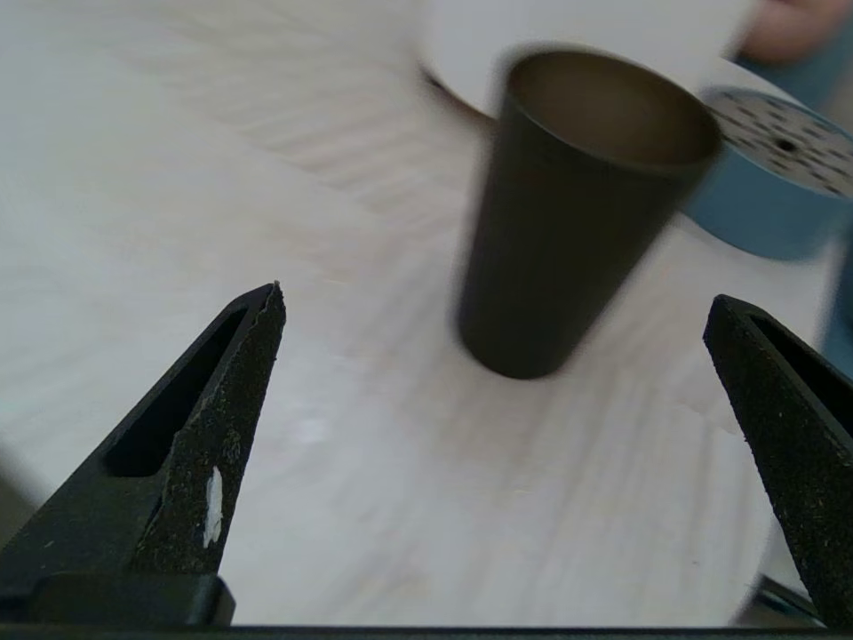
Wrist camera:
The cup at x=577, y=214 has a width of 0.07 m.
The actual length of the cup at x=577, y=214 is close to 0.13 m.
